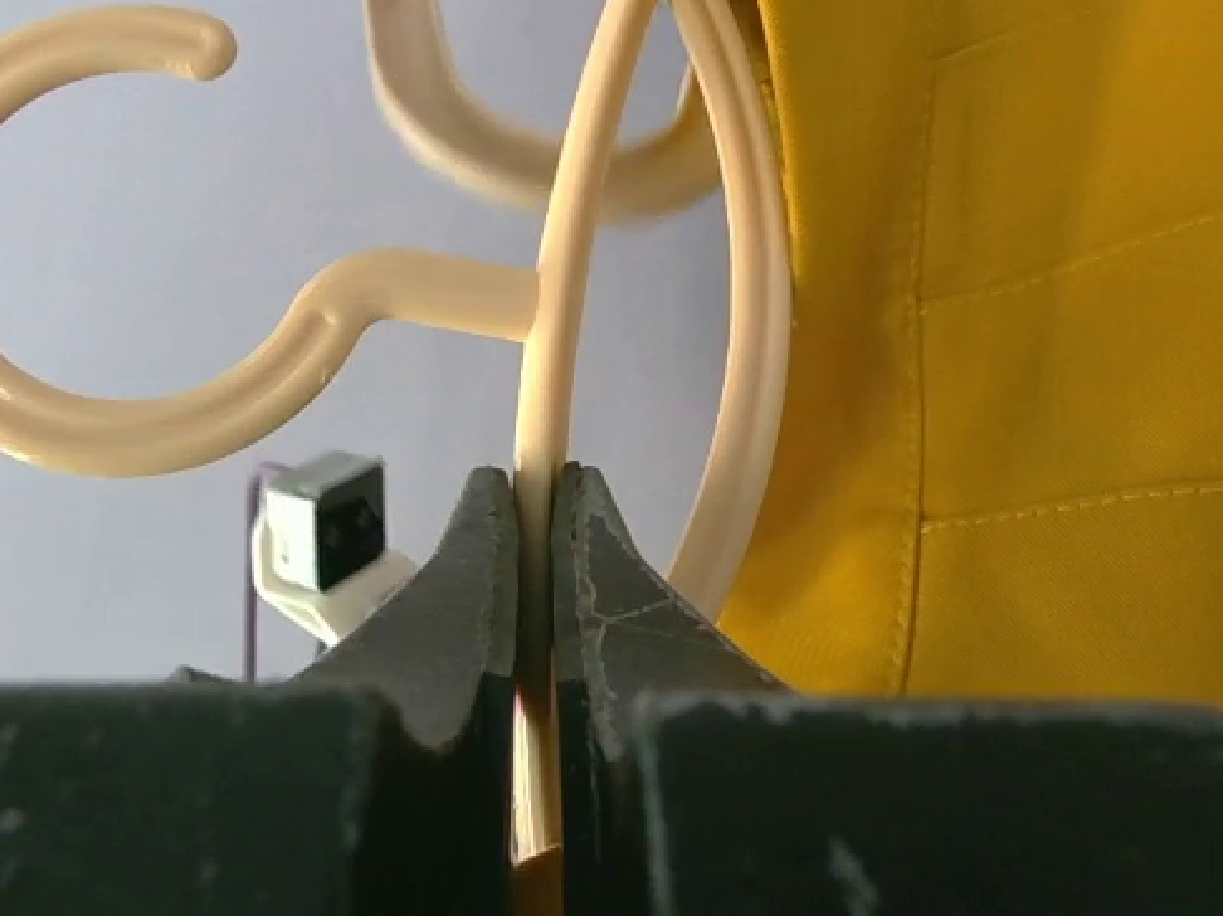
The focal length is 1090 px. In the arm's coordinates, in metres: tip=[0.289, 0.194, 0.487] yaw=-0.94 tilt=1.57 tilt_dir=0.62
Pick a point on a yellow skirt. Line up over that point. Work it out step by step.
Yellow skirt: at (1196, 466)
Where the gripper would land: (1014, 562)
Offset right in the picture: about 0.021 m
Offset up in the picture: about 0.007 m
Picture right, in the arm's axes = (cos(yaw), sin(yaw)) = (cos(-0.94), sin(-0.94)) = (0.590, -0.808)
Picture up, in the arm's axes = (-sin(yaw), cos(yaw)) = (0.808, 0.590)
Move = offset right * picture right + offset up * picture up = 0.021 * (0.590, -0.808) + 0.007 * (0.808, 0.590) = (0.018, -0.013) m
Target = tip + move = (0.289, 0.194) + (0.018, -0.013) = (0.307, 0.181) m
Distance to move = sqrt(0.018^2 + (-0.013)^2) = 0.022 m
Lined up already (within 0.02 m)? 0.022 >= 0.02, so no
